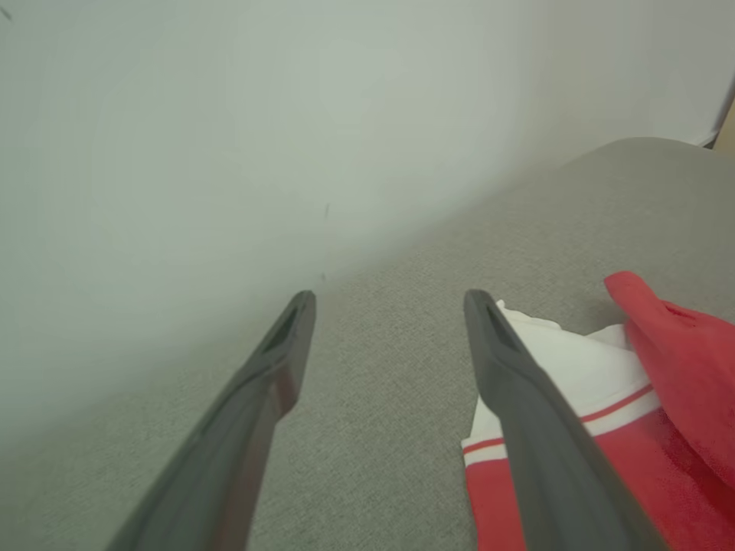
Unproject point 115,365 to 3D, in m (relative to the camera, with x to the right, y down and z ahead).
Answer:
(-0.266, 0.095, 0.394)

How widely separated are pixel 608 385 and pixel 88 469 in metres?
0.334

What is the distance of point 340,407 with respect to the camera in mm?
241

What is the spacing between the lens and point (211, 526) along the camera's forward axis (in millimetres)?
54

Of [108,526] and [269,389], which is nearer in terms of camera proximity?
[269,389]

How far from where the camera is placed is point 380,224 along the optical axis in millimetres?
506

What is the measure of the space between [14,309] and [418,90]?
0.462 metres

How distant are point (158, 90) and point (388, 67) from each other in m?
0.232

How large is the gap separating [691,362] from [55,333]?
1.628 ft

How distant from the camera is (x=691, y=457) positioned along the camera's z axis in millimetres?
175

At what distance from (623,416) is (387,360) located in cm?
15.0

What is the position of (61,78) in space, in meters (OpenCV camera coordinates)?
(-0.225, -0.146, 0.278)

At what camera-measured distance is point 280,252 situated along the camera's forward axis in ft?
1.454

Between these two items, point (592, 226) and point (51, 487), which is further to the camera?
point (592, 226)

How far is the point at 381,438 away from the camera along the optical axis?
0.220 metres

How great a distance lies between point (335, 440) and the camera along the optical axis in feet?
0.733

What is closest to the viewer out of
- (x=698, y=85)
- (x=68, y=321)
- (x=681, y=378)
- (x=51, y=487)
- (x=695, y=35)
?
(x=681, y=378)

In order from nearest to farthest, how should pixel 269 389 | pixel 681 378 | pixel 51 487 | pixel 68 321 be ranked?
pixel 269 389 → pixel 681 378 → pixel 51 487 → pixel 68 321

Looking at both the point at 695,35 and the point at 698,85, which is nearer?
the point at 695,35

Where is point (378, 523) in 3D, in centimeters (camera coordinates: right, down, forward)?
(0.6, 12.9, 18.4)

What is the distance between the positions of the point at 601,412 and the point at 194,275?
383 mm

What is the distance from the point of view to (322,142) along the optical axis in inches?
16.14

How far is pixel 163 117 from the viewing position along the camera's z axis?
12.72 inches
